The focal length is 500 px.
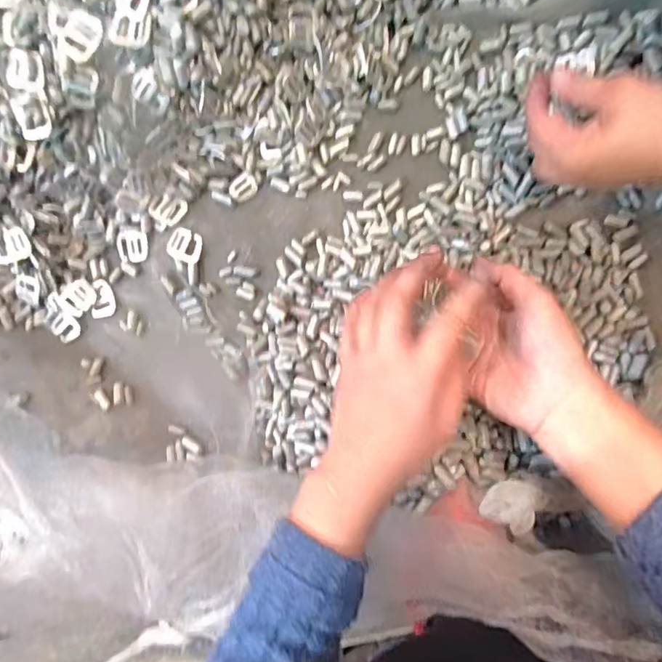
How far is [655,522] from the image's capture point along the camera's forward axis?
0.906 ft

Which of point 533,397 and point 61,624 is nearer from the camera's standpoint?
point 533,397

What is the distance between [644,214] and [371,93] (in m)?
0.26

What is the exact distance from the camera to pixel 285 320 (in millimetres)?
449

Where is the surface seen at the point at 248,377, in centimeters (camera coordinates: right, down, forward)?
(-7.6, 4.2, 45.8)

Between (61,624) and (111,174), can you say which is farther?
(61,624)

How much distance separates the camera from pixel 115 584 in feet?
1.31

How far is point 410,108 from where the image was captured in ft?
1.47

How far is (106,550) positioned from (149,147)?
0.33 metres

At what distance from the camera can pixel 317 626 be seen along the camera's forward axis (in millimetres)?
279

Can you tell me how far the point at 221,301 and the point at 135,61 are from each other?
0.21 metres

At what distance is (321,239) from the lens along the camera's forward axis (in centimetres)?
45.7

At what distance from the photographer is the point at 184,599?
16.73 inches

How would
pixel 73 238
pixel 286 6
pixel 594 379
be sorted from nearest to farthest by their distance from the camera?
pixel 594 379 < pixel 286 6 < pixel 73 238

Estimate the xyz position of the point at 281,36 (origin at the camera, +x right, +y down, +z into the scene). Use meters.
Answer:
(-0.041, -0.244, 0.403)

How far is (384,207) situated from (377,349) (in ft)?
0.64

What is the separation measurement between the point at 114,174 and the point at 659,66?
481 millimetres

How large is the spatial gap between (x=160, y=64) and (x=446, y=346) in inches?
12.11

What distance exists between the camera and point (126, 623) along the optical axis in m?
0.49

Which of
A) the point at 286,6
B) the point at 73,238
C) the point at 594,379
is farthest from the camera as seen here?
the point at 73,238

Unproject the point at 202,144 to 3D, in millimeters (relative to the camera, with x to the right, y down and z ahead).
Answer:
(-116, -169, 442)

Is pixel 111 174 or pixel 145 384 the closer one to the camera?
pixel 111 174

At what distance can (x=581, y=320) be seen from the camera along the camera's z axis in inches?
16.87
